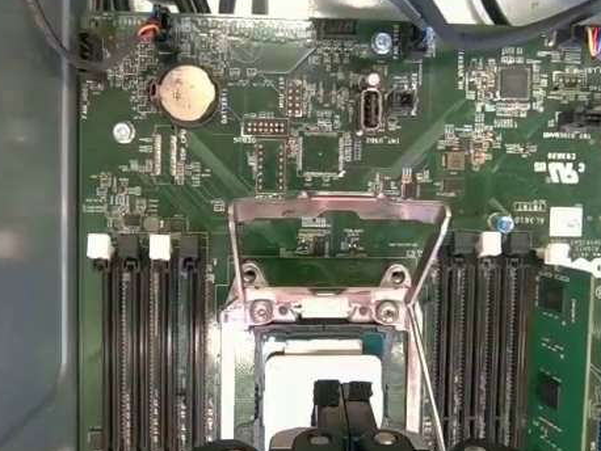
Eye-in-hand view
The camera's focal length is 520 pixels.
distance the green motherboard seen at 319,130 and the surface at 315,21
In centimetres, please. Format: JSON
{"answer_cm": 4.1}

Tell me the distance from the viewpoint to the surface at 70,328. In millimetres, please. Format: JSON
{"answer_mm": 190}

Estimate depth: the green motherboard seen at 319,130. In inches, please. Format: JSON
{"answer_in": 7.6}

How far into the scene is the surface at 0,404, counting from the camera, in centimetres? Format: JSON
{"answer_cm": 14.9}

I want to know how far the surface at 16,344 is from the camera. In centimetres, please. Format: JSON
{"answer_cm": 15.6}

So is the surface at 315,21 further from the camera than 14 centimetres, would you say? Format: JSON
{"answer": true}

